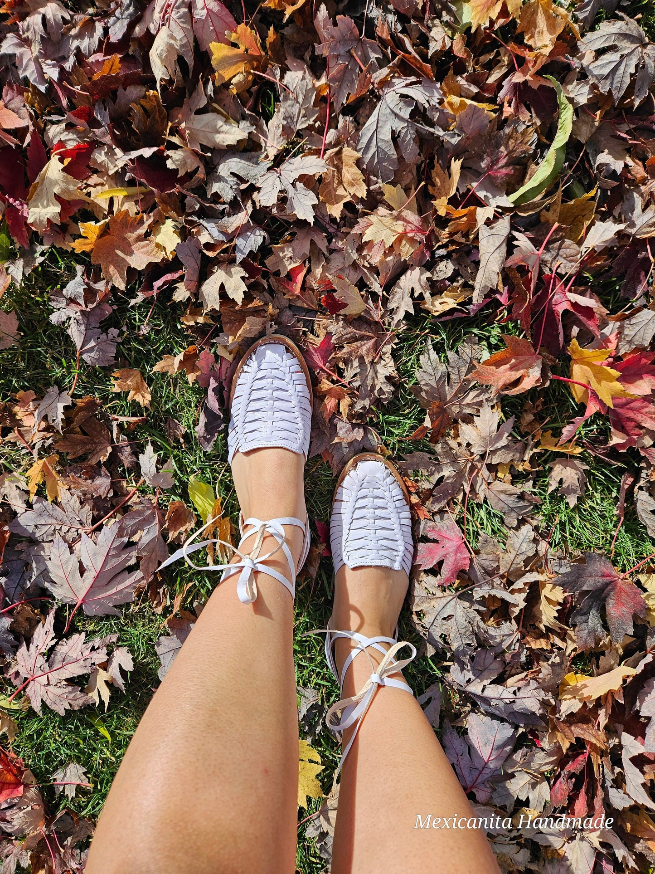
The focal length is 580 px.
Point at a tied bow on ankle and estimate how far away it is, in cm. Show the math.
Location: (248, 559)
Edges: (157, 569), (306, 550)
Span in the image = √((306 - 157)² + (569 - 550)²) = 150 px
Actual span ≈ 13.4 cm
Distance from the camera = focal length · actual span / span in the image = 580 · 13.4 / 150 = 51.8 cm
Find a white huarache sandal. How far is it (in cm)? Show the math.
Location: (367, 547)
Edges: (335, 778), (375, 455)
Span in the image = √((375 - 335)² + (778 - 455)²) = 325 px
Actual span ≈ 35.6 cm
Distance from the camera = focal length · actual span / span in the image = 580 · 35.6 / 325 = 63.5 cm
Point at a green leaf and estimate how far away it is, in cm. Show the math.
Location: (551, 154)
Edges: (526, 203), (569, 102)
Span in the image = √((569 - 526)² + (203 - 102)²) = 110 px
Actual span ≈ 10.7 cm
Distance from the camera = focal length · actual span / span in the image = 580 · 10.7 / 110 = 56.4 cm
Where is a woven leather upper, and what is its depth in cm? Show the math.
Location: (270, 403)
Edges: (265, 445), (277, 343)
Span in the image = √((277 - 265)² + (445 - 343)²) = 103 px
Actual span ≈ 11.3 cm
Distance from the camera = focal length · actual span / span in the image = 580 · 11.3 / 103 = 63.6 cm
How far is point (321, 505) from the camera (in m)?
0.67
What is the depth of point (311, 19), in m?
0.59
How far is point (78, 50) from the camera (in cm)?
59.4
